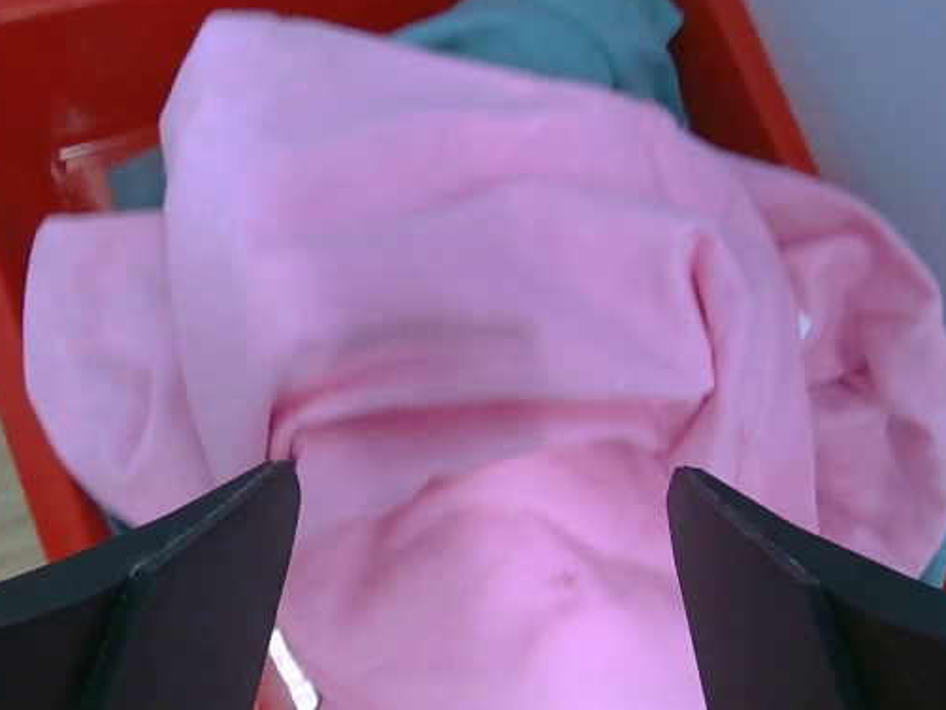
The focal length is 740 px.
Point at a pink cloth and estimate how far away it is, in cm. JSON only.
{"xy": [473, 290], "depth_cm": 18.9}
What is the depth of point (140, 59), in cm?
26.7
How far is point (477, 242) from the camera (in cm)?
19.3
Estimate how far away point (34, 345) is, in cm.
21.5
